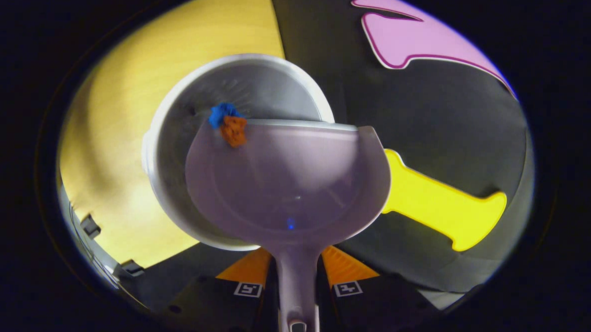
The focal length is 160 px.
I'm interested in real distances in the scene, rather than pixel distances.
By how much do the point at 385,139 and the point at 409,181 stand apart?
0.281 ft

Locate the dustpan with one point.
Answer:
(284, 183)

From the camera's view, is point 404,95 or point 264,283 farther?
point 404,95

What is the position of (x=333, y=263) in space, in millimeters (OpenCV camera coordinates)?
(28, 79, 93)

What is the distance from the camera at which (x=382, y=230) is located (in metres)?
0.27

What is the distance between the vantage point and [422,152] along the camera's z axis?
0.18 metres

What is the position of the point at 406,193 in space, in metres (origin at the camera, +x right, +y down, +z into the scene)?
(0.183, 0.049, 0.214)

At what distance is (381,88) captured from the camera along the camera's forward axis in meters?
0.20

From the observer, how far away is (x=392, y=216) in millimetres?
247

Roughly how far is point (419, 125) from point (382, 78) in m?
0.10

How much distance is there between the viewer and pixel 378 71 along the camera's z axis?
18.6 centimetres

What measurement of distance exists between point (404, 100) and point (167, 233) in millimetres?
536

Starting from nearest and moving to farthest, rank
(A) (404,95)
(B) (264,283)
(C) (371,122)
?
(B) (264,283) < (A) (404,95) < (C) (371,122)

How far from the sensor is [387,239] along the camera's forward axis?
26.2 centimetres

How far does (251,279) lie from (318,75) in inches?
15.07

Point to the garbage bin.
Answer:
(174,154)

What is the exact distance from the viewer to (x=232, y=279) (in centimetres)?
7.0

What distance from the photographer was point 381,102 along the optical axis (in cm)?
21.0
